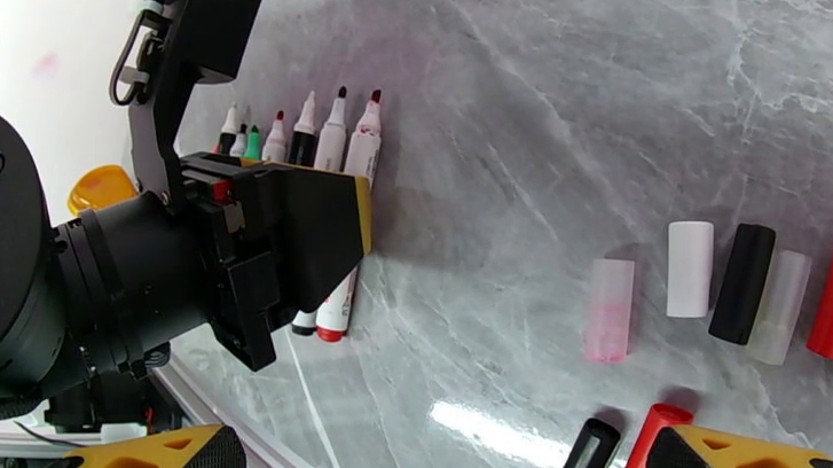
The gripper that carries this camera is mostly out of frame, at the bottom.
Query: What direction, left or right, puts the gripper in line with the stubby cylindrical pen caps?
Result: Right
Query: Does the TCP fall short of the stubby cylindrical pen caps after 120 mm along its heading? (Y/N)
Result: N
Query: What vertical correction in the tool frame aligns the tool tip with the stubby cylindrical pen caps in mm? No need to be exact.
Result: Up 7 mm
